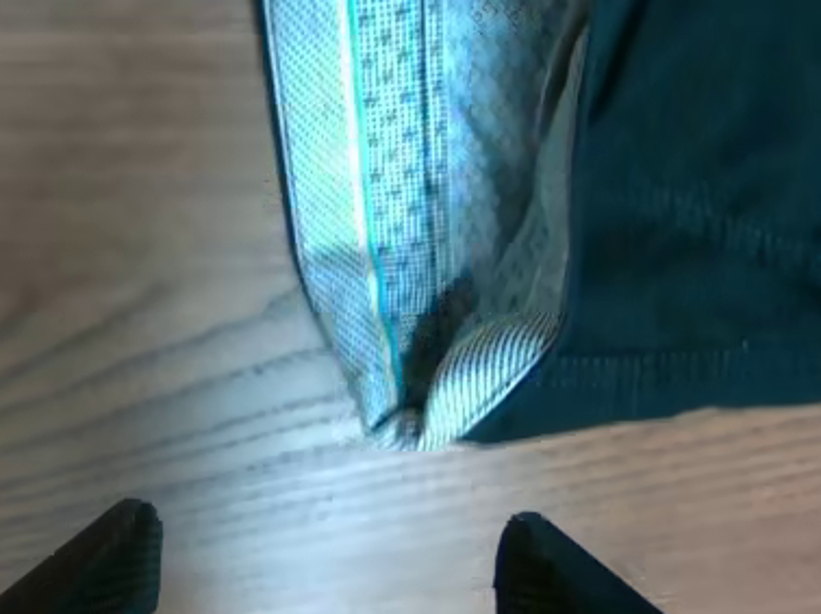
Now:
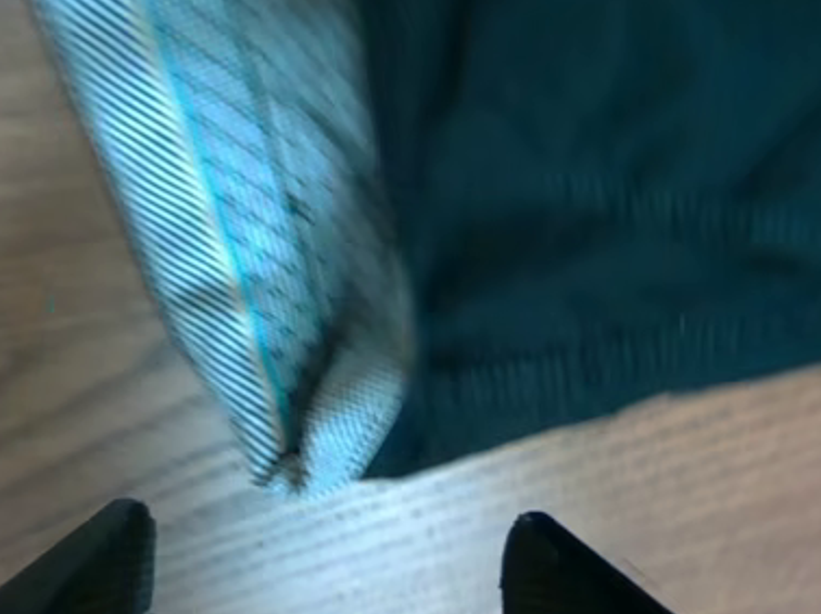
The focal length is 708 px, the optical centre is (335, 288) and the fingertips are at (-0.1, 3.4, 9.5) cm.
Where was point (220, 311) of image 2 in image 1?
[350, 274]
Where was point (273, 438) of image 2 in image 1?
[386, 393]
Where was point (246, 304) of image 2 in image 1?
[372, 271]
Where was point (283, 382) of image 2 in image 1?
[397, 345]
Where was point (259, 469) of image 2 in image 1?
[370, 420]
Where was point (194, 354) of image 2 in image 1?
[320, 310]
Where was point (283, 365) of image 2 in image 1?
[398, 330]
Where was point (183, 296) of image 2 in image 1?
[318, 255]
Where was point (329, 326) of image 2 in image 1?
[439, 301]
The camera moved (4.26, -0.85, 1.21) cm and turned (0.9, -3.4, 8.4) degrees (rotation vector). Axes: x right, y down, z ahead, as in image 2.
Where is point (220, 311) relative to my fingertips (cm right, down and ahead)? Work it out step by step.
In image 1: (350, 274)
Lens distortion: small
Without the rotation = (350, 274) rotated by (-0.9, 3.4, -8.4) degrees = (391, 280)
Parallax in x = 391 - 220 = 171 px
Pixels from centre = 391 - 335 = 56 px
Depth = (focal length * move right - pixels from centre * move ahead) / parallax = (708 * 4.26 - 56 * 1.21) / 171 = (3016.08 - 67.76) / 171 = 2948.32 / 171 = 17.2 cm
Right of the camera = (x - centre x) * depth / focal length = (220 - 335) * 17.2 / 708 = -2.8 cm
Down from the camera = (y - centre y) * depth / focal length = (311 - 288) * 17.2 / 708 = 0.6 cm
From the fingertips = (right, down, depth) - fingertips = (-2.8, 0.6, 17.2) - (-0.1, 3.4, 9.5) = (-2.7, -2.8, 7.7) cm
If I closed now, would that point be between the fingertips? no
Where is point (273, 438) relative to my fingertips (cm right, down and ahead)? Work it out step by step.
In image 1: (386, 393)
Lens distortion: small
Without the rotation = (386, 393) rotated by (-0.9, 3.4, -8.4) degrees = (444, 393)
Parallax in x = 444 - 273 = 171 px
Pixels from centre = 444 - 335 = 109 px
Depth = (focal length * move right - pixels from centre * move ahead) / parallax = (708 * 4.26 - 109 * 1.21) / 171 = (3016.08 - 131.89) / 171 = 2884.19 / 171 = 16.9 cm
Right of the camera = (x - centre x) * depth / focal length = (273 - 335) * 16.9 / 708 = -1.5 cm
Down from the camera = (y - centre y) * depth / focal length = (438 - 288) * 16.9 / 708 = 3.6 cm
From the fingertips = (right, down, depth) - fingertips = (-1.5, 3.6, 16.9) - (-0.1, 3.4, 9.5) = (-1.4, 0.2, 7.4) cm
If I closed now, would that point be between the fingertips? no
